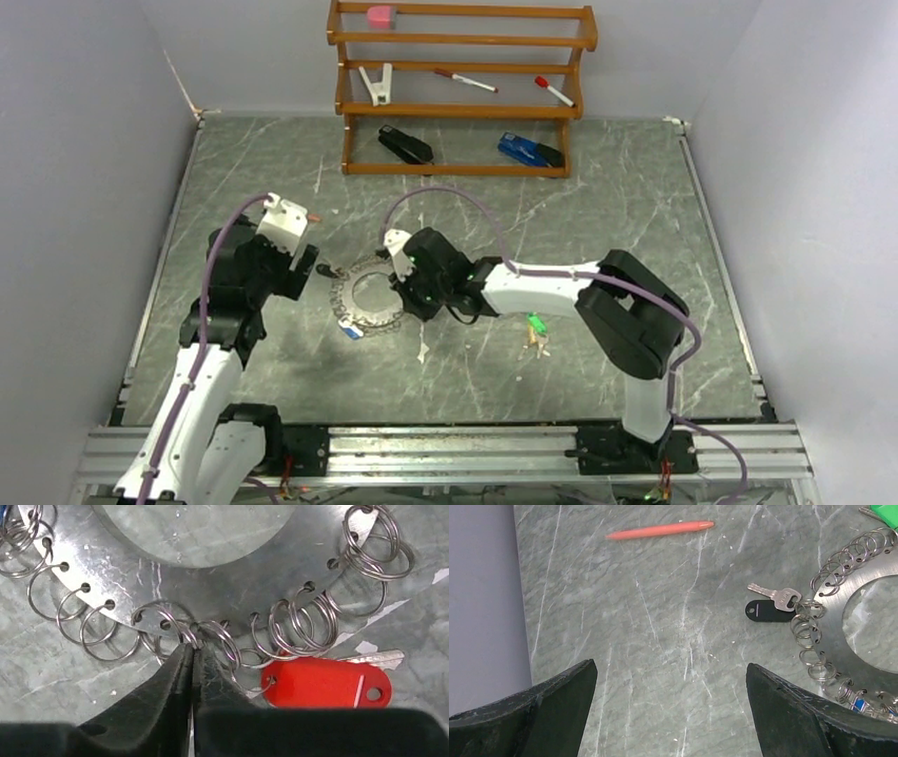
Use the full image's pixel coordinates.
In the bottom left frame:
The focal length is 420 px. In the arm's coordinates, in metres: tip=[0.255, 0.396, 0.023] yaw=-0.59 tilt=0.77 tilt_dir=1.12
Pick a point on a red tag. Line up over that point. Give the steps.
Red tag: pixel (325, 682)
Spot straight below the gripper: (206, 640)
Gap right in the picture ≈ 0.045 m
Gap up in the picture ≈ -0.013 m
Picture right, in the arm's axes = (cos(yaw), sin(yaw)) = (cos(-0.59), sin(-0.59)) = (0.831, -0.556)
Picture up, in the arm's axes = (-sin(yaw), cos(yaw)) = (0.556, 0.831)
Move = gap right · picture right + gap up · picture up = 0.045 · (0.831, -0.556) + (-0.013) · (0.556, 0.831) = (0.030, -0.036) m
Goal = tip + move = (0.255, 0.396) + (0.030, -0.036) = (0.285, 0.360) m
Distance to move = √(0.030² + (-0.036)²) = 0.047 m
Lined up already (within 0.02 m)? 0.047 ≥ 0.02, so no
